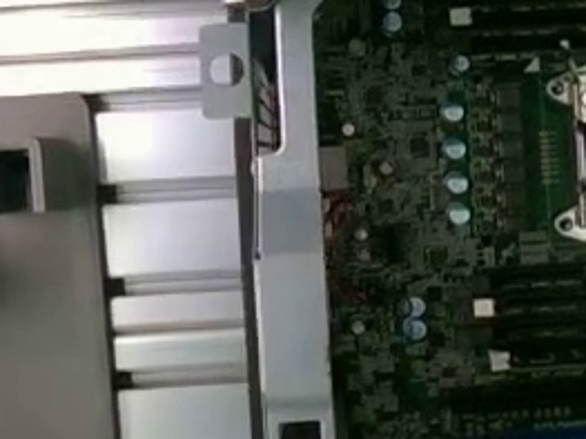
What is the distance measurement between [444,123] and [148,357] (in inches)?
6.31

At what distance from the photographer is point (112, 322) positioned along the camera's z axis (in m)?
0.387

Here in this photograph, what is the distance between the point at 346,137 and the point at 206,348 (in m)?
0.110

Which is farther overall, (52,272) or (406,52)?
(52,272)

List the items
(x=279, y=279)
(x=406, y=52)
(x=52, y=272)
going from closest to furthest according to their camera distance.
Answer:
(x=279, y=279), (x=406, y=52), (x=52, y=272)

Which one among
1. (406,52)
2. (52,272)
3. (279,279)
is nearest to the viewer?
(279,279)

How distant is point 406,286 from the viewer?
36.3 cm

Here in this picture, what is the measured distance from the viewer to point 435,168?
0.359 m

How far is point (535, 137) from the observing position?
35.8 cm

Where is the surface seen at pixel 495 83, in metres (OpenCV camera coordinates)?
(0.083, -0.056, 0.357)

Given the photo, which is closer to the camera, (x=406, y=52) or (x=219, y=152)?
(x=406, y=52)

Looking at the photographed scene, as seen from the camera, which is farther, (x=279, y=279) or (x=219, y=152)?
(x=219, y=152)

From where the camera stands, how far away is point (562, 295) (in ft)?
1.180

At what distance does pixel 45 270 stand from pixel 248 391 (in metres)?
0.100

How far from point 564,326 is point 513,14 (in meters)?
0.129

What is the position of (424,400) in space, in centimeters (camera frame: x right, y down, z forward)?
(5.4, 7.3, 36.7)

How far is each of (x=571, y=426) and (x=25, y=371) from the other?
8.96 inches

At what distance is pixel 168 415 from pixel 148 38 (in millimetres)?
162

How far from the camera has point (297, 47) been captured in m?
0.224

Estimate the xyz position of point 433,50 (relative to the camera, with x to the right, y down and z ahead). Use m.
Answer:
(0.058, -0.069, 0.356)

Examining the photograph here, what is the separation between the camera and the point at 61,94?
377mm

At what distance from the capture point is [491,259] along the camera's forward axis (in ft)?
1.189

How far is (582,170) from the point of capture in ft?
1.160
